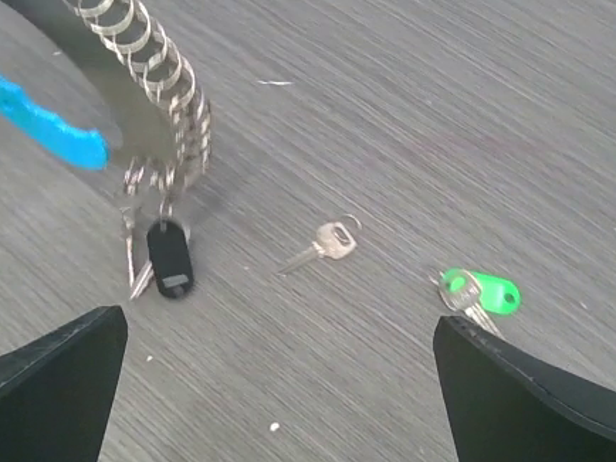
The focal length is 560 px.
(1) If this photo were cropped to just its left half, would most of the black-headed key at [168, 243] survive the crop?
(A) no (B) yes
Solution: (B)
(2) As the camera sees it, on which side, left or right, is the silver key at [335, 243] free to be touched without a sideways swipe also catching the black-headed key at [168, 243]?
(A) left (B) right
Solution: (B)
